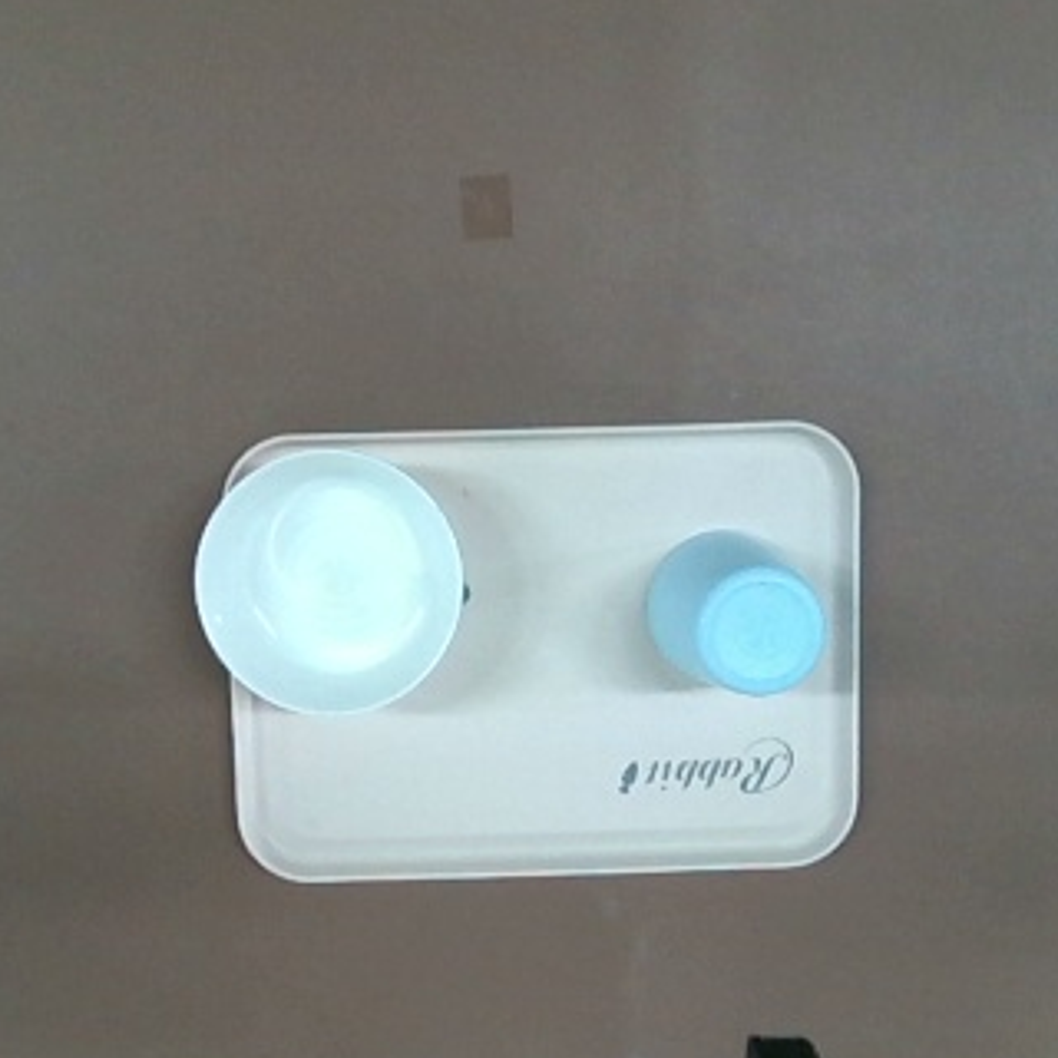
**Question:** Measure how far the white bowl @ (332, 583) and the tray @ (547, 795) are from each other. Tell me briefly.
**Answer:** That's roughly 151 mm.

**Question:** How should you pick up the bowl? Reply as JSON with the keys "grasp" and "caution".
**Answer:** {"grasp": "pinch the rim from above with one finger inside and one outside", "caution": "lift slowly and keep it level so it doesn't knock the things around it"}

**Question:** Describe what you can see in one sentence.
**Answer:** A white bowl and an upside-down light blue cup sit on a pale rectangular tray marked "Rabbit", on a plain brownish-grey surface.

**Question:** What depth does the camera see the light blue cup @ (735, 610) at? Tell me briefly.
**Answer:** That's 536 mm.

**Question:** Set the gripper width for the white bowl @ (332, 583): how wide is it? Tell me briefly.
**Answer:** 119 mm, roughly.

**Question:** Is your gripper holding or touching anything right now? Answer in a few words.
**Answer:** No, nothing.

